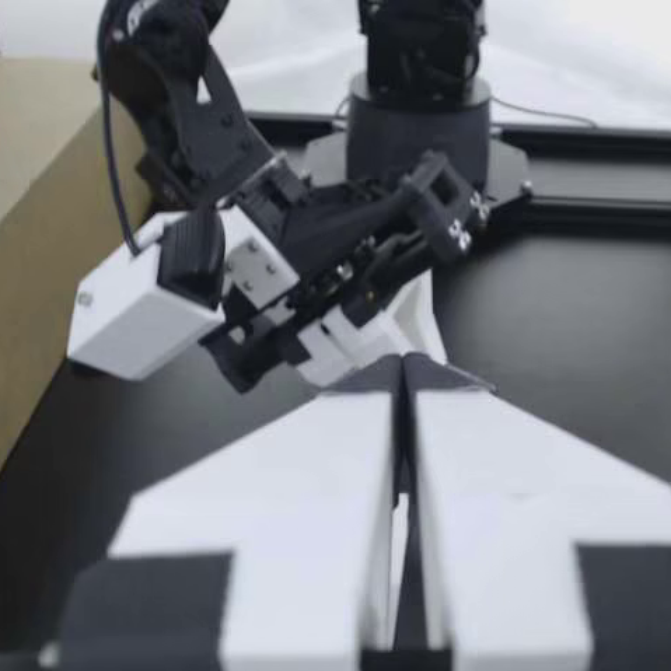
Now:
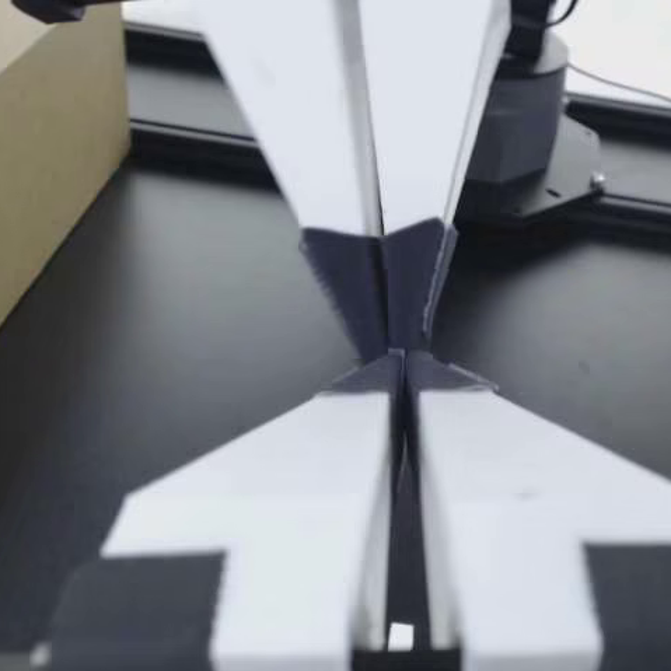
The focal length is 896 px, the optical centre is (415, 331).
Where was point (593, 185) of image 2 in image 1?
[523, 190]
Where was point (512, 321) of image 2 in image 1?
[468, 296]
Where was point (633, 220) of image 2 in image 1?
[560, 214]
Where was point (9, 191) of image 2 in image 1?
[77, 233]
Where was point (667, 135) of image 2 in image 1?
[585, 148]
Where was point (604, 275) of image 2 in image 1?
[539, 256]
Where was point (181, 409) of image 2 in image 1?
[223, 379]
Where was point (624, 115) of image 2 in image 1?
[548, 136]
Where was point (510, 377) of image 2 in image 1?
[470, 333]
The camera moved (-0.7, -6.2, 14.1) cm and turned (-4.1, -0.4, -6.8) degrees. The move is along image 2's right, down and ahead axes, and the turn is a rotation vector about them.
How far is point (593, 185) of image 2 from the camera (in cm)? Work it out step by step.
In image 1: (523, 190)
Lens distortion: small
With the camera's turn undone = (523, 190) rotated by (4.1, 0.4, 6.8) degrees = (551, 138)
Shift in y = 138 − 185 = -47 px
Pixels from centre = 138 − 331 = -193 px
Depth = (focal length × move down − pixels from centre × move ahead) / shift = (896 × (-6.2) − (-193) × 14.1) / (-47) = (-5555.2 − (-2721.3)) / (-47) = -2833.9 / (-47) = 60.3 cm
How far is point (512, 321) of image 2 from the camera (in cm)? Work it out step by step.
In image 1: (468, 296)
Lens distortion: small
With the camera's turn undone = (468, 296) rotated by (4.1, 0.4, 6.8) degrees = (482, 239)
Shift in y = 239 − 321 = -82 px
Pixels from centre = 239 − 331 = -92 px
Depth = (focal length × move down − pixels from centre × move ahead) / shift = (896 × (-6.2) − (-92) × 14.1) / (-82) = (-5555.2 − (-1297.2)) / (-82) = -4258 / (-82) = 51.9 cm
